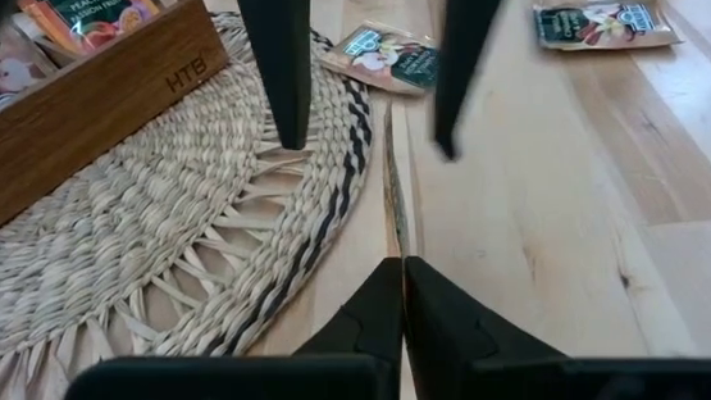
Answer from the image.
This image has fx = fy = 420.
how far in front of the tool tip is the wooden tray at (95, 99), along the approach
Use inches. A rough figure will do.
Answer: 6 inches
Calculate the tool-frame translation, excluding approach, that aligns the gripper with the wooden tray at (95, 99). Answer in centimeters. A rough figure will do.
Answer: left by 17 centimeters, up by 3 centimeters
